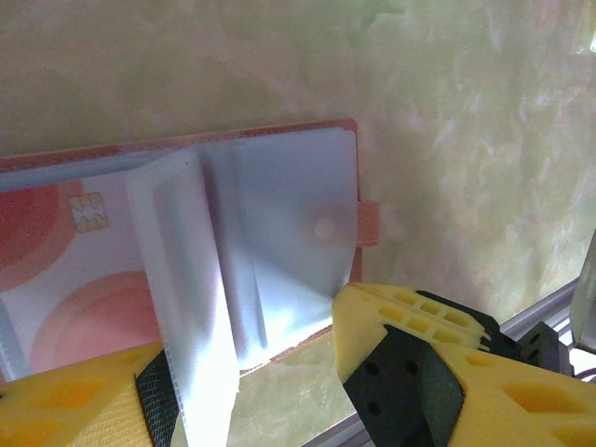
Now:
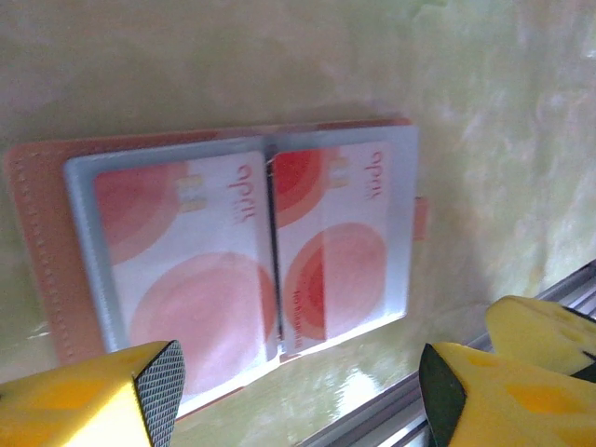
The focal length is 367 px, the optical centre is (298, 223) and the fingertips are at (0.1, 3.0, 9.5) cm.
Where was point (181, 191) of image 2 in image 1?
[76, 210]
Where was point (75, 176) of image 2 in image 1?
out of view
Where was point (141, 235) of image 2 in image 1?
[32, 258]
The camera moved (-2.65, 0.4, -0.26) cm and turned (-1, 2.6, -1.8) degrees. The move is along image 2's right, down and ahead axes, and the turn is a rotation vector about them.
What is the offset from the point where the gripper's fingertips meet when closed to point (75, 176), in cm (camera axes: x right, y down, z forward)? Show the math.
Same point in image 1: out of view, so can't triangulate
Estimated depth ≈ 9.7 cm
Right of the camera = (x - centre x) * depth / focal length = (75 - 298) * 9.7 / 367 = -5.9 cm
Down from the camera = (y - centre y) * depth / focal length = (176 - 223) * 9.7 / 367 = -1.2 cm
From the fingertips = (right, down, depth) - fingertips = (-5.9, -1.2, 9.7) - (0.1, 3.0, 9.5) = (-6.0, -4.2, 0.2) cm
Between the fingers? no
